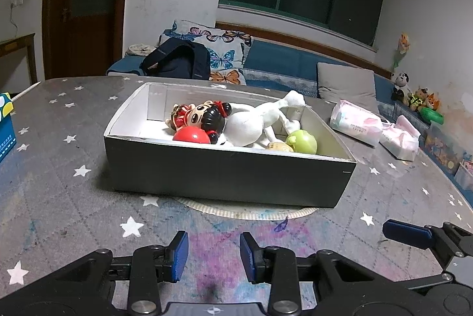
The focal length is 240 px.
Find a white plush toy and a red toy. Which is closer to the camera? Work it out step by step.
White plush toy: pixel (244, 126), depth ≈ 33.2 cm
Red toy: pixel (190, 133), depth ≈ 28.5 cm
Comparison: 28.5 < 33.2
Closer: red toy
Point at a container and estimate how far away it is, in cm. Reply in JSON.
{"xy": [147, 161], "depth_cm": 23.1}
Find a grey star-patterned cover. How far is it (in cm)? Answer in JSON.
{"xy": [49, 205], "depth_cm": 22.4}
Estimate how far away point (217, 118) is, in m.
0.32
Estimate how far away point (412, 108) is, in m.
1.66
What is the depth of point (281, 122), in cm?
39.8
